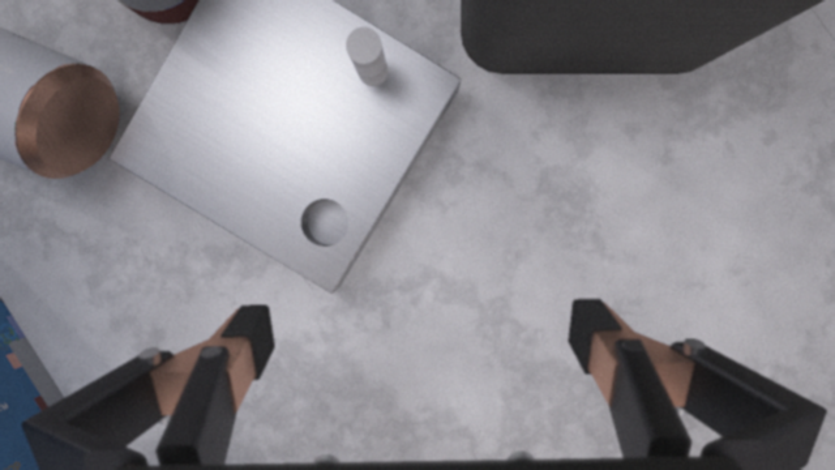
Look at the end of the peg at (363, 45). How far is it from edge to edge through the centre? 0.014 m
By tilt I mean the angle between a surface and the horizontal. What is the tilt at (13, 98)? 6°
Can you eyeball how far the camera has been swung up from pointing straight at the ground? 3°
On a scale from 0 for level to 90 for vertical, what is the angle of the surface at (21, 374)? 90°
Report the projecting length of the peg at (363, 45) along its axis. 0.031 m
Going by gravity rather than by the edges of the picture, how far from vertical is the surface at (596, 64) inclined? 0°
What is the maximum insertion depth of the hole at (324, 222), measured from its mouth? 0.013 m
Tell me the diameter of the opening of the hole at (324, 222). 0.022 m
